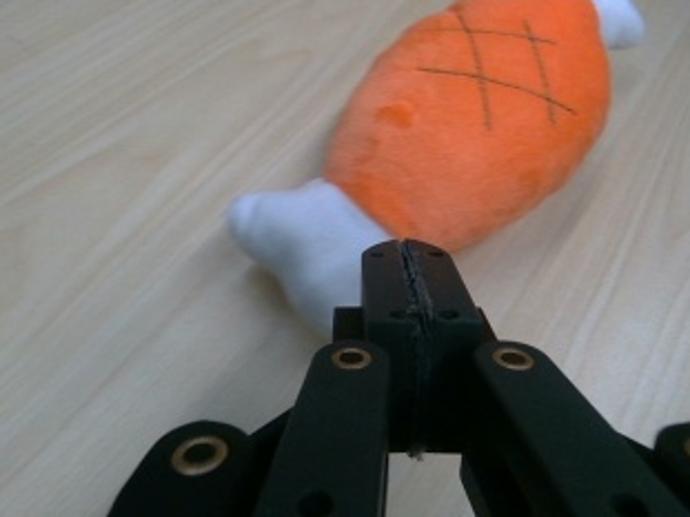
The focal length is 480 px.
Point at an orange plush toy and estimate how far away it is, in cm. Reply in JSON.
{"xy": [475, 114], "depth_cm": 14.3}
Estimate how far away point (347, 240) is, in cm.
13.5
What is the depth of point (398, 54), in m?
0.16
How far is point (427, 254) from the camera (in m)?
0.10
